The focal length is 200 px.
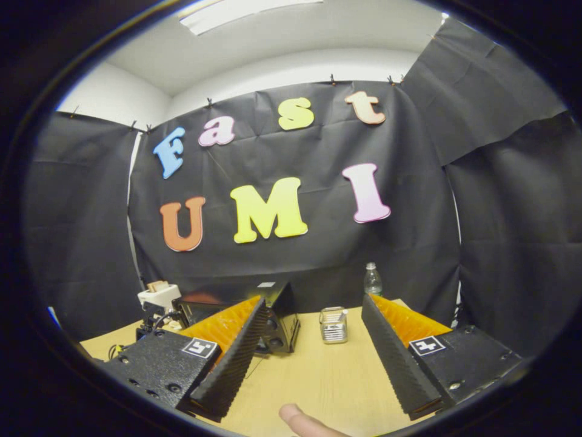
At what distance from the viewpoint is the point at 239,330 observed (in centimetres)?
9.3

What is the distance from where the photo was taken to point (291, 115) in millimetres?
940

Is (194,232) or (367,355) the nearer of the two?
(367,355)

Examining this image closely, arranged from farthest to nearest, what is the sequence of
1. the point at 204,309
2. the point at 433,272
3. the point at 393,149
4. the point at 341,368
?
1. the point at 393,149
2. the point at 433,272
3. the point at 204,309
4. the point at 341,368

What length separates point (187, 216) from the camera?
92.4 centimetres

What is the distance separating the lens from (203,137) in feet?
3.248

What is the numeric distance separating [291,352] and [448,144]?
3.622ft

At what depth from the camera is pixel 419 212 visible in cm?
73.2

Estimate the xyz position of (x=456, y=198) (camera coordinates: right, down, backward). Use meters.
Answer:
(0.744, -0.113, -0.639)

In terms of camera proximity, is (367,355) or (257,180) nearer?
(367,355)

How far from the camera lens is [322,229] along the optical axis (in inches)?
32.33

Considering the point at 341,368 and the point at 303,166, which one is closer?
the point at 341,368

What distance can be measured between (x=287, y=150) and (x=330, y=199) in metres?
0.357

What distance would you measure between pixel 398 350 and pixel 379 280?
560mm

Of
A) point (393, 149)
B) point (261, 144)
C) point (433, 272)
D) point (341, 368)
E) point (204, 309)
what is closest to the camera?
point (341, 368)

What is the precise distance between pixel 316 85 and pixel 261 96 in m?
0.353

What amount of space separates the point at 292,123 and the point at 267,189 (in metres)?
0.436

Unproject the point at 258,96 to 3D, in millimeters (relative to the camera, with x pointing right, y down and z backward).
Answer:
(-227, -862, -985)

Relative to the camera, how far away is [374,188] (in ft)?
2.614

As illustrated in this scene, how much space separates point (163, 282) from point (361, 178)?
107.0 cm

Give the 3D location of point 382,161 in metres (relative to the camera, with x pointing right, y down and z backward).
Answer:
(0.421, -0.307, -0.805)

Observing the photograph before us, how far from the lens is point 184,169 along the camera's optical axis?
0.962m

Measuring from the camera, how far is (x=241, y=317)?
0.109 m
